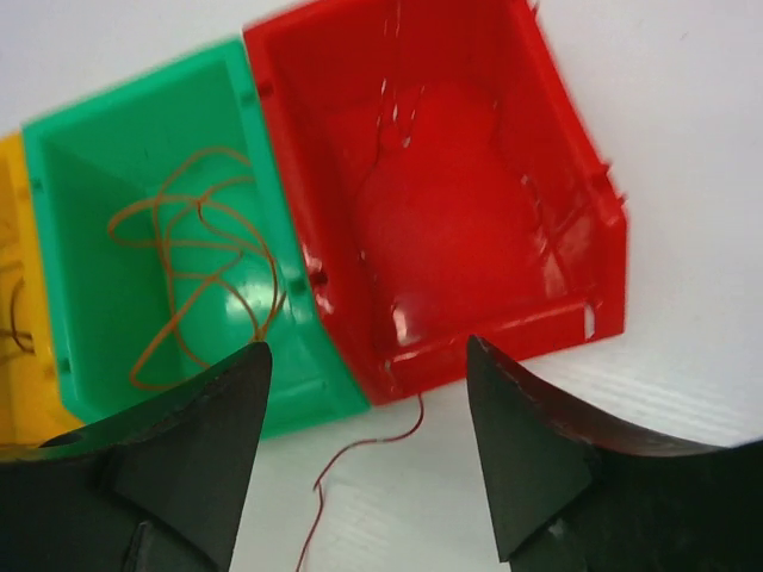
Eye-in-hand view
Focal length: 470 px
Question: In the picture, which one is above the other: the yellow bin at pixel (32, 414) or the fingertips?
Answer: the fingertips

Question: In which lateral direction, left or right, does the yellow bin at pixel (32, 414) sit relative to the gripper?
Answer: left

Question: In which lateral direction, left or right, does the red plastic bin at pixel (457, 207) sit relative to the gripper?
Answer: right

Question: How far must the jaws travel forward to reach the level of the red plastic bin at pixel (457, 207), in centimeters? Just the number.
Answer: 11.6

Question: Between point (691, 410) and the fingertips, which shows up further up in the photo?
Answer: the fingertips

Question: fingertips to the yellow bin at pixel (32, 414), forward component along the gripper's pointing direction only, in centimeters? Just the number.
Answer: 4.5

